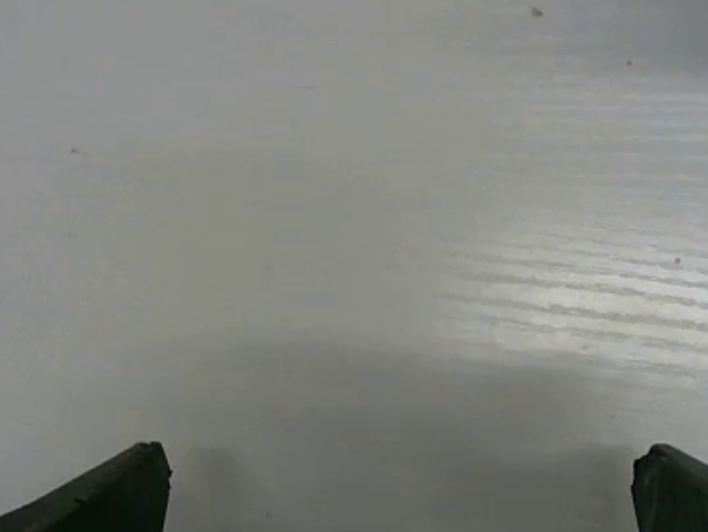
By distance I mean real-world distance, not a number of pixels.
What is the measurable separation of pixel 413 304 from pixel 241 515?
0.063m

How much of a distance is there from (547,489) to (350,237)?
0.072m

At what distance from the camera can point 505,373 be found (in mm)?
168

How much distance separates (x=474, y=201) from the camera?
175 mm

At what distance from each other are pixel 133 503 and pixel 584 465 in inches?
3.64

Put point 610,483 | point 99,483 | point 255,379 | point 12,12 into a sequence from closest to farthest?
point 99,483, point 610,483, point 255,379, point 12,12

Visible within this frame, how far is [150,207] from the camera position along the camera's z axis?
19.2 cm

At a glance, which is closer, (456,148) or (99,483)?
(99,483)

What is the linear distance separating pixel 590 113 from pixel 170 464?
125 mm

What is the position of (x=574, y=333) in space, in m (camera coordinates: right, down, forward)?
(0.048, 0.015, 0.166)

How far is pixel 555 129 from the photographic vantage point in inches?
6.81

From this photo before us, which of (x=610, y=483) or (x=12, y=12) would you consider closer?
(x=610, y=483)

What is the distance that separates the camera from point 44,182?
7.85 inches

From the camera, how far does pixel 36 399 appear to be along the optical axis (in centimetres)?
19.2

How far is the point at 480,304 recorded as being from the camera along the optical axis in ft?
0.562

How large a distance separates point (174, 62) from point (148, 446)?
0.097m

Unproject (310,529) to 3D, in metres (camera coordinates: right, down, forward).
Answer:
(-0.010, 0.060, 0.173)

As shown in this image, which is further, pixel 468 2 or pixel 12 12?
pixel 12 12

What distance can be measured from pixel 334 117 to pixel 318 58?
0.048ft

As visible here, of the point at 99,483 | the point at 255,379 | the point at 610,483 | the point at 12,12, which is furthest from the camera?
the point at 12,12

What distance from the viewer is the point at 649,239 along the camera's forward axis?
165 millimetres

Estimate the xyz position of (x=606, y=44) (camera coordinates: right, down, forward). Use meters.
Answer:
(0.056, -0.049, 0.173)

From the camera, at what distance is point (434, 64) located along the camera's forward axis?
181mm
